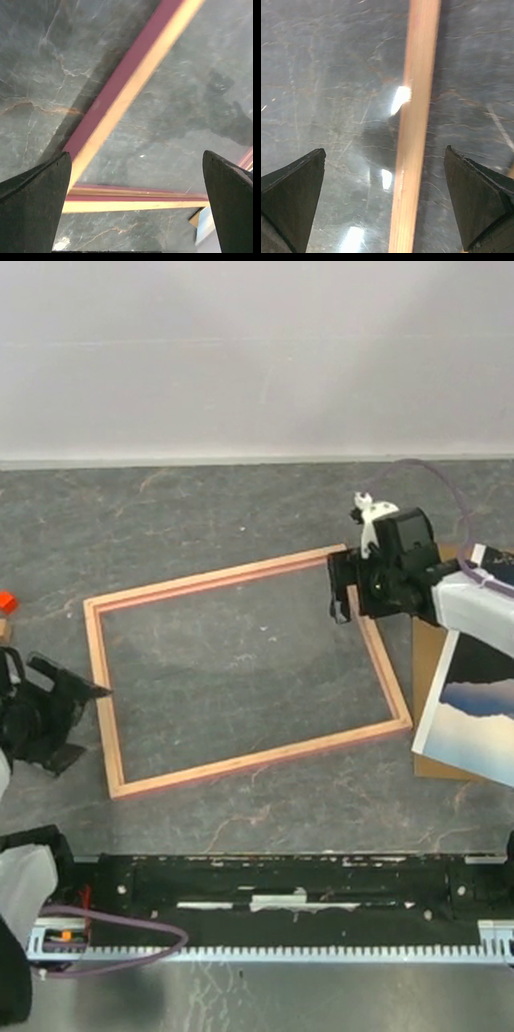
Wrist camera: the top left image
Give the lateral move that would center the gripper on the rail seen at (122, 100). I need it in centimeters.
1.1 cm left.
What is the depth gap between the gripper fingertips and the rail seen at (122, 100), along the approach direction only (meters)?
0.054 m.
